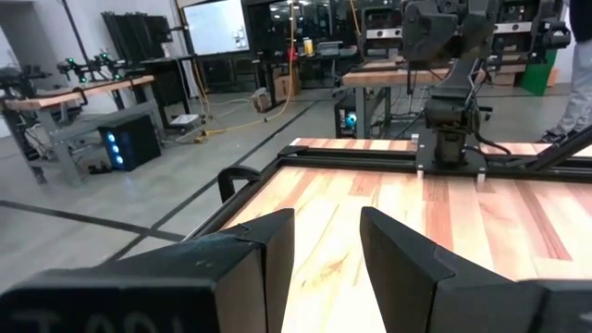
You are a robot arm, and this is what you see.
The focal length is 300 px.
distance camera point (x=3, y=208)
2.69 m
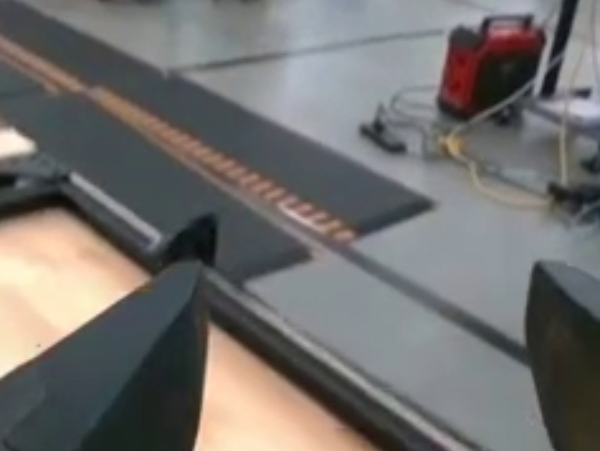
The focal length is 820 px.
distance camera point (x=363, y=115)
3.50 m
